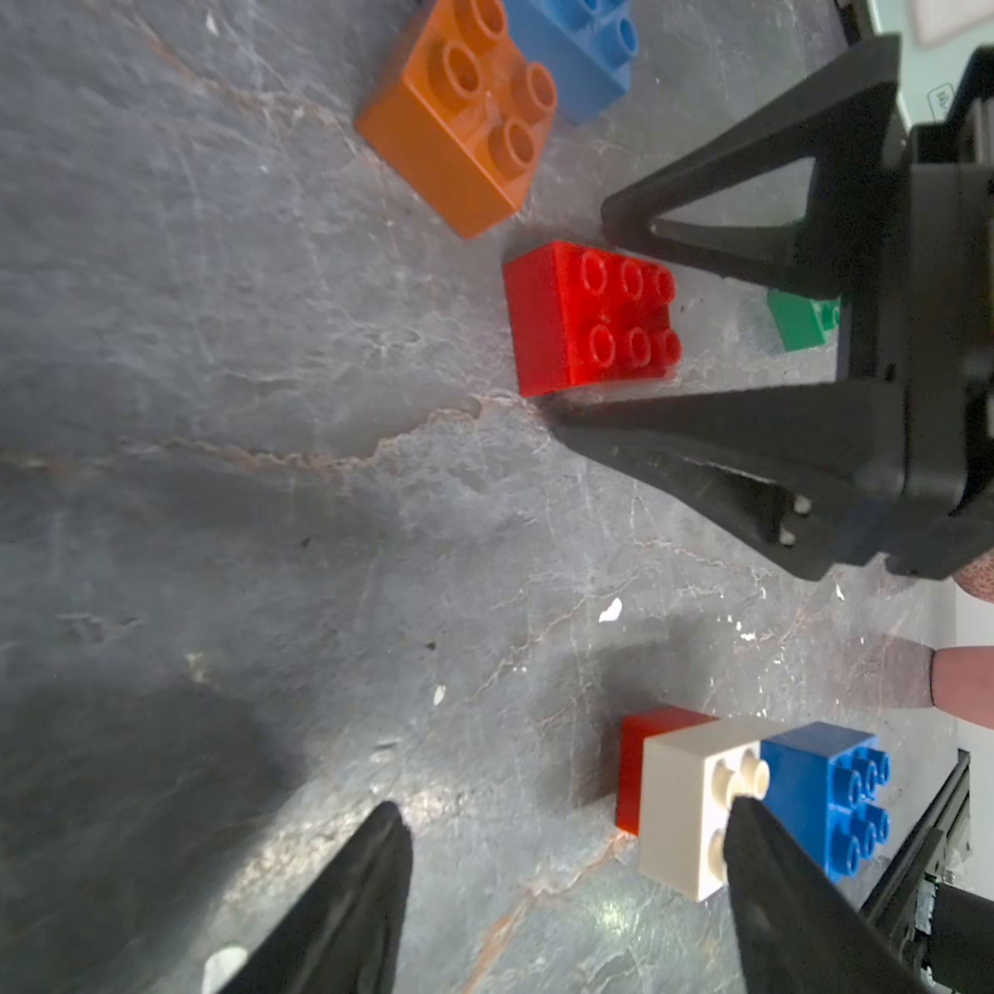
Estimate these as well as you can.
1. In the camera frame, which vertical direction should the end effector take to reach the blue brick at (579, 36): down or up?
up
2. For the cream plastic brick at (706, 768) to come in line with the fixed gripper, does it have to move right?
no
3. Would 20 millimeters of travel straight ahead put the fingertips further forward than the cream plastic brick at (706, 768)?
no
